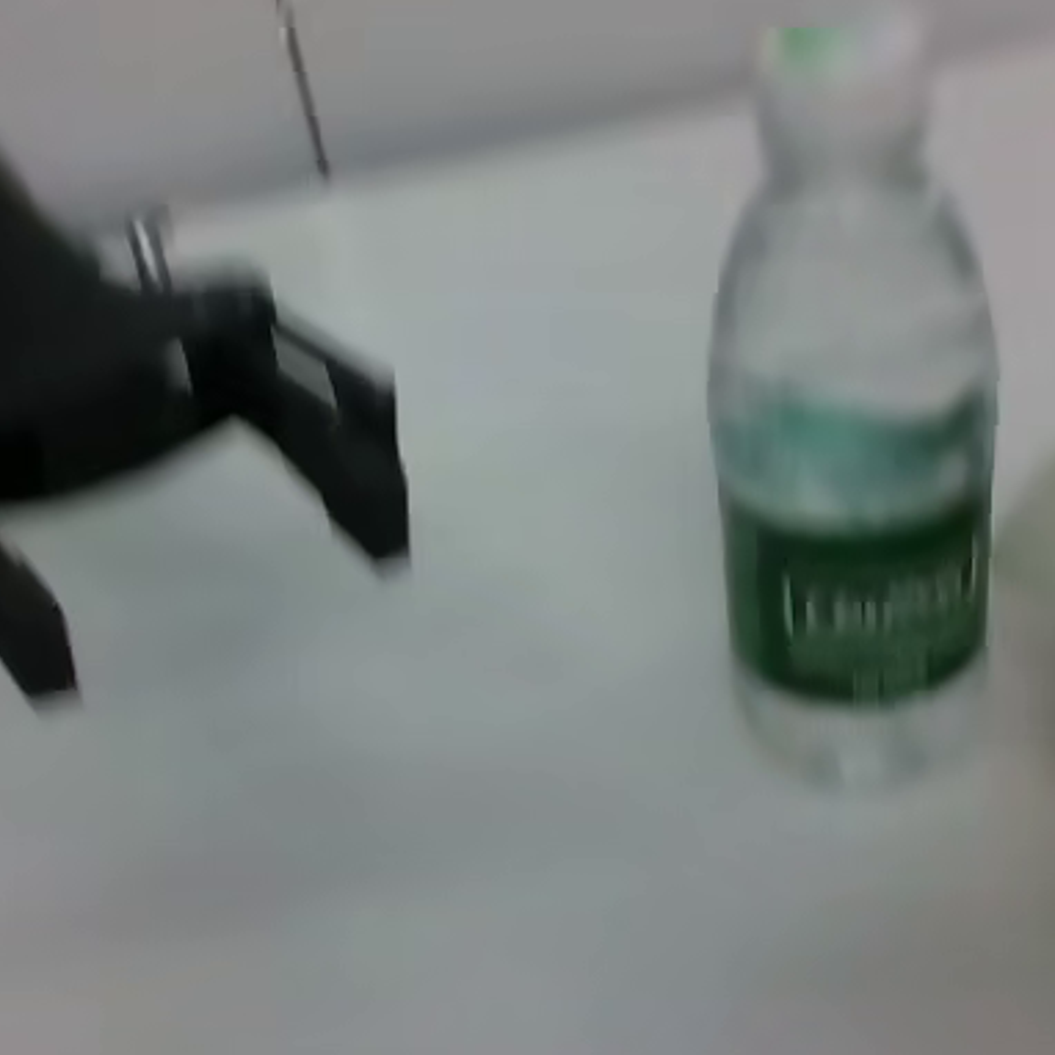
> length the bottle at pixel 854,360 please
170 millimetres.
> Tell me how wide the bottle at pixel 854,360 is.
57 millimetres.
